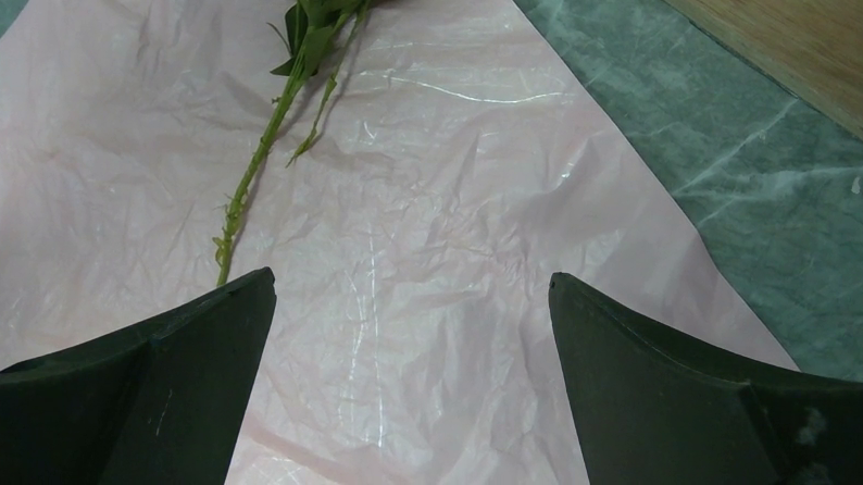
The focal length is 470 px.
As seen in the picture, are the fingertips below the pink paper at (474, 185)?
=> yes
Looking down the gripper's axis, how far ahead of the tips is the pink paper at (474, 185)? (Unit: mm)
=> about 115 mm
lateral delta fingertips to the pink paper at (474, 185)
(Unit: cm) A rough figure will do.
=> 3 cm right
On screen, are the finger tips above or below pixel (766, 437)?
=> above
